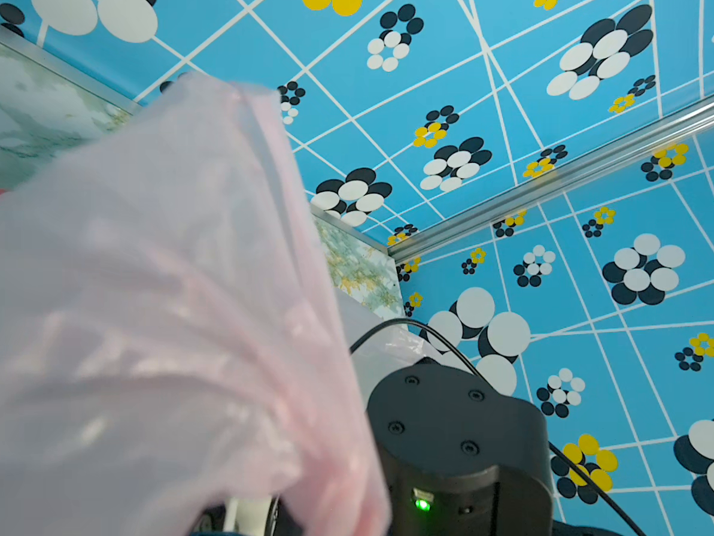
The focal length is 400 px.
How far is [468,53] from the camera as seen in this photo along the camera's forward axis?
51.2 cm

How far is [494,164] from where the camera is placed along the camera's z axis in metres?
0.730

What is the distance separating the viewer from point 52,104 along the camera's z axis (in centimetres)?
36.4

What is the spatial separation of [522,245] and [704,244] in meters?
0.264

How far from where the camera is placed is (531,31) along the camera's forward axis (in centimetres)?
50.0

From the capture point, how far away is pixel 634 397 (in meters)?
0.669

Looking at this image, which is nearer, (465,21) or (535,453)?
(535,453)

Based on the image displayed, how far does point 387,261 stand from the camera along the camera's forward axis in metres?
0.883

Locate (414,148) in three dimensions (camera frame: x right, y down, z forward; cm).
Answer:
(9.3, -18.6, 65.5)

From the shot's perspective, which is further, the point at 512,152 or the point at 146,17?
the point at 512,152

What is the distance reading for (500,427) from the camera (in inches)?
6.75

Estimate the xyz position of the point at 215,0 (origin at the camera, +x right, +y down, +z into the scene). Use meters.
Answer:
(-0.147, -0.260, 0.392)

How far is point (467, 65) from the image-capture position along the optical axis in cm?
52.8

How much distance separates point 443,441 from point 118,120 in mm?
446

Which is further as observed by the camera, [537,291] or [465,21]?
[537,291]

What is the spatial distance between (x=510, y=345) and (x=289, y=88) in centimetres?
58.6

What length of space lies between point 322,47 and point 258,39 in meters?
0.076
